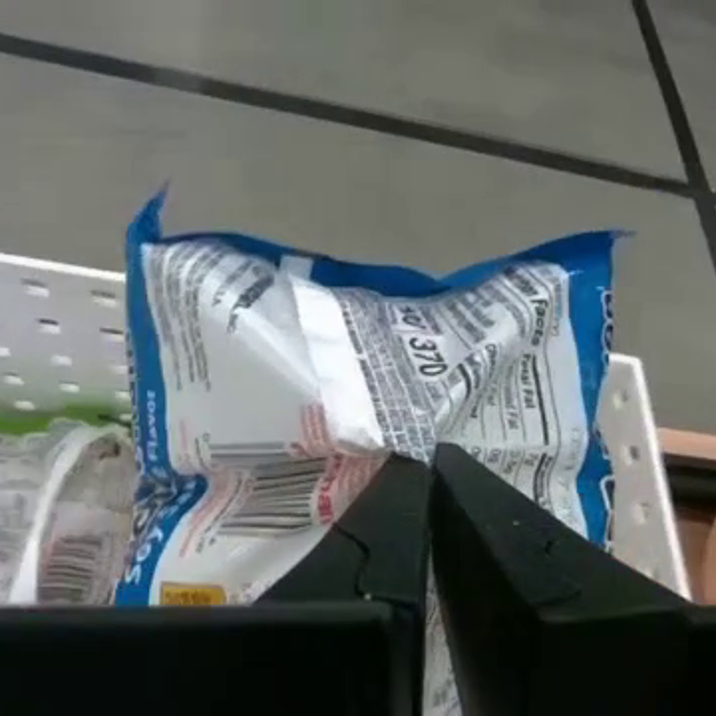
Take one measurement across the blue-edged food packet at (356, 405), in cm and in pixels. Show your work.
Physical size ≈ 8.8 cm
Edges: (133, 399), (595, 412)
Size in pixels = √((595 − 133)² + (412 − 399)²) = 462 px
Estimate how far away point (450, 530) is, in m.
0.084
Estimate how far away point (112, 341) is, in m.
0.209
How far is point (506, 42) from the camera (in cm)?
225.0
